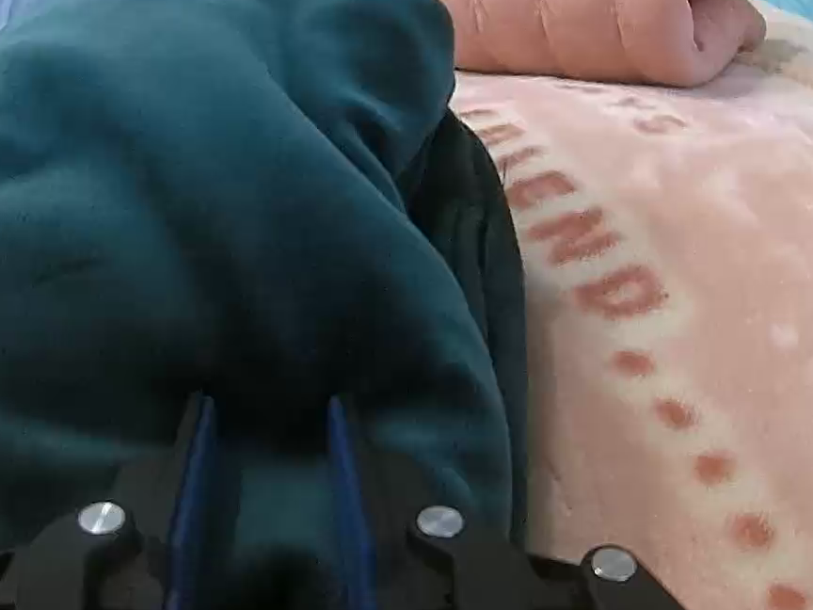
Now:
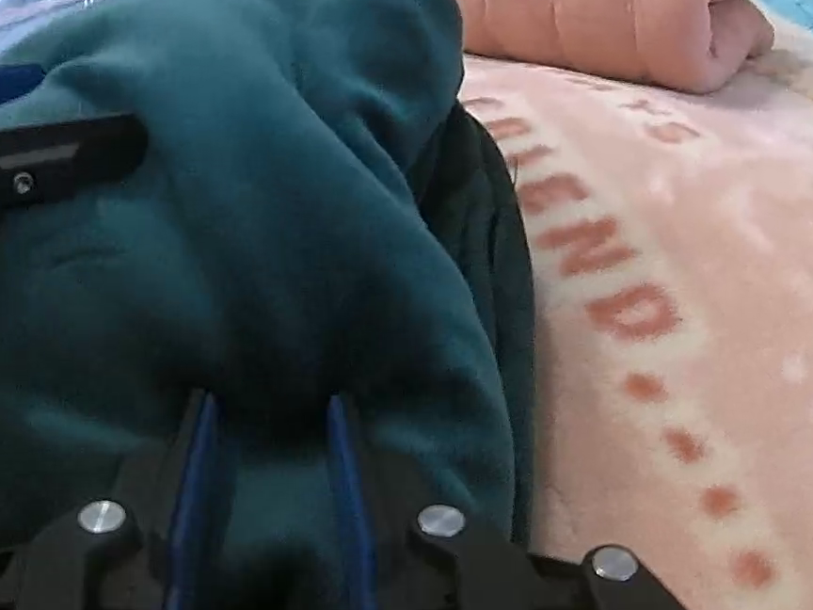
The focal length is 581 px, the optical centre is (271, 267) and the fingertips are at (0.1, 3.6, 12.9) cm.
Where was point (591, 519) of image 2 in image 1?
[584, 491]
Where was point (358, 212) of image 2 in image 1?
[350, 214]
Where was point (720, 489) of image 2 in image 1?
[712, 454]
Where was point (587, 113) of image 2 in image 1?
[576, 114]
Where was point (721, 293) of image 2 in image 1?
[708, 268]
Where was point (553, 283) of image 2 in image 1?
[542, 272]
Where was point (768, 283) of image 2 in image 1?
[755, 256]
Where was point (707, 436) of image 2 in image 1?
[696, 404]
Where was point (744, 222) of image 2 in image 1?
[731, 201]
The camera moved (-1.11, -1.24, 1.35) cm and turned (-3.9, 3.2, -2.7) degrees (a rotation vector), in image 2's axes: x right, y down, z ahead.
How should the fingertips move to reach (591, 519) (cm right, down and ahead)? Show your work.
Match in image 1: (584, 491)
Lens distortion: too large to triangulate
Depth ≈ 12.6 cm
Right of the camera ≈ 8.5 cm
Down from the camera ≈ 6.7 cm
Offset = (right, down, depth) − fingertips = (8.5, 6.7, 12.6) − (0.1, 3.6, 12.9) = (8.4, 3.1, -0.3) cm
Between the fingers? no
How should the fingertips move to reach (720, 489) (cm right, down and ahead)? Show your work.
Match in image 1: (712, 454)
Lens distortion: too large to triangulate
Depth ≈ 11.4 cm
Right of the camera ≈ 12.2 cm
Down from the camera ≈ 6.0 cm
Offset = (right, down, depth) − fingertips = (12.2, 6.0, 11.4) − (0.1, 3.6, 12.9) = (12.1, 2.4, -1.5) cm
Between the fingers? no
